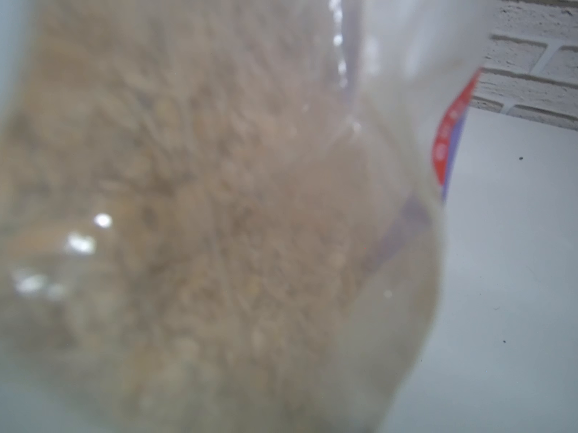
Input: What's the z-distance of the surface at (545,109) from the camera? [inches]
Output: 17.6 inches
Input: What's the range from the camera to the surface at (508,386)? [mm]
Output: 215 millimeters
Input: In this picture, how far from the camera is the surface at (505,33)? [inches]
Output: 16.2 inches
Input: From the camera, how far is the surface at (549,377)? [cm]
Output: 22.1 centimeters
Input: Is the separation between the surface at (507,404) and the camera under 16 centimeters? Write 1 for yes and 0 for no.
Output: 0
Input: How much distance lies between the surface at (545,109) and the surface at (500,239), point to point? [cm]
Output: 30.7 centimeters
